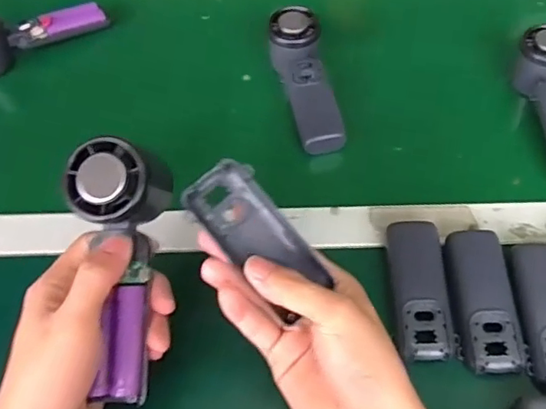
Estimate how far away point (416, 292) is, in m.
0.408
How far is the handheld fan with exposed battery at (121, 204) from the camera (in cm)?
35.6
